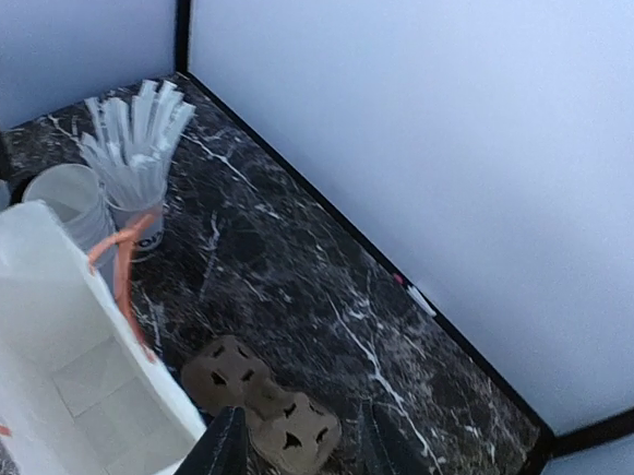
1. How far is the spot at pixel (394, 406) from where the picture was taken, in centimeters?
47.3 cm
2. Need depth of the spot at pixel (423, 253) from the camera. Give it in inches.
23.1 in
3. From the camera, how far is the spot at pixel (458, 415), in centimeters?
48.1 cm
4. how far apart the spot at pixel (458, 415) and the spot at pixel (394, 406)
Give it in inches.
4.2 in
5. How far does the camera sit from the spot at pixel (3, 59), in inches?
20.4 in
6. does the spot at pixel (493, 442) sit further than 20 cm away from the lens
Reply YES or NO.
YES
